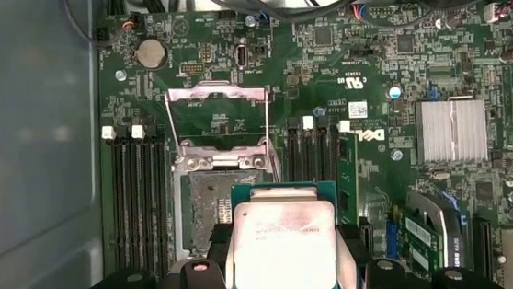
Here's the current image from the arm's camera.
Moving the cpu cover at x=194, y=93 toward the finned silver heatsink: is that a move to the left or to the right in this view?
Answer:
right
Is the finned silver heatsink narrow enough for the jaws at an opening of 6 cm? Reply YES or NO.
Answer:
YES
